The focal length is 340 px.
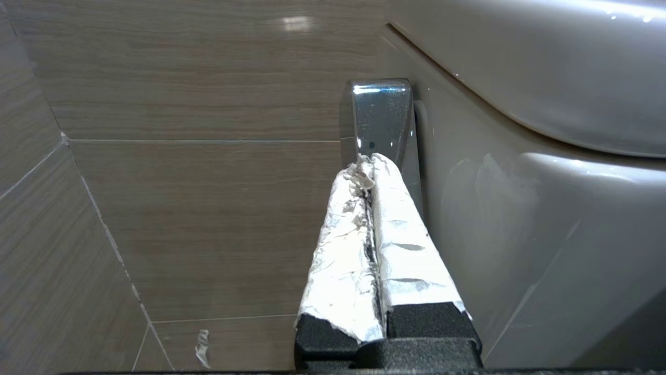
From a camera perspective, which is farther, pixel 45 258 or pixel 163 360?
pixel 163 360

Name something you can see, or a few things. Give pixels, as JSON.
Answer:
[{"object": "chrome flush lever", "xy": [378, 111]}]

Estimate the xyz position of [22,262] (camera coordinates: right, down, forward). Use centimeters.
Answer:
(-33.0, 8.0, 35.3)

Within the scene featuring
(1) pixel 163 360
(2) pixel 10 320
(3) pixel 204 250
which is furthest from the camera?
(1) pixel 163 360

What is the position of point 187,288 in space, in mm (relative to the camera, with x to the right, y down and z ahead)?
(-237, 160, 535)

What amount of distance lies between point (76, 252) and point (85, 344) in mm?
134

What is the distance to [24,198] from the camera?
1.173 ft

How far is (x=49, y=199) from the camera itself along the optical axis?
1.284 feet

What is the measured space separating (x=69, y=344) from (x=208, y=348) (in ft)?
0.90

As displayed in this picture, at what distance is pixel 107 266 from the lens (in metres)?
0.49

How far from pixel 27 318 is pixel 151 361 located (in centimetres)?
35.6

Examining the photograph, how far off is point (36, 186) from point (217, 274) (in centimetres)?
25.3

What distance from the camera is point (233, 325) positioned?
63.0 cm

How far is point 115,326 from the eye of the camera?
537mm

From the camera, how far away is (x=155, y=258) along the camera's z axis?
1.624 feet

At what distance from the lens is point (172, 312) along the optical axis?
0.57 meters

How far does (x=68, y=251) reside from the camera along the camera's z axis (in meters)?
0.42

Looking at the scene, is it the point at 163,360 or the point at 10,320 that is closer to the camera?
the point at 10,320
